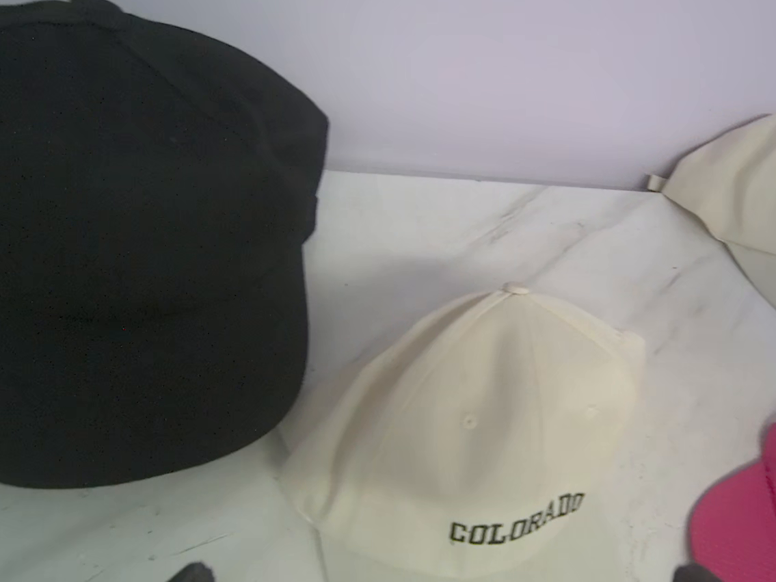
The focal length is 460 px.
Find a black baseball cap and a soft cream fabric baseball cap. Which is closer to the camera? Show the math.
Black baseball cap: pixel (101, 157), depth: about 20.2 cm
Soft cream fabric baseball cap: pixel (452, 451), depth: about 22.5 cm
Comparison: 20.2 < 22.5
Closer: black baseball cap
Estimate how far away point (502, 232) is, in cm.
42.5
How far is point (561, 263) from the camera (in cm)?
42.8
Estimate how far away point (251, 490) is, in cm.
26.6
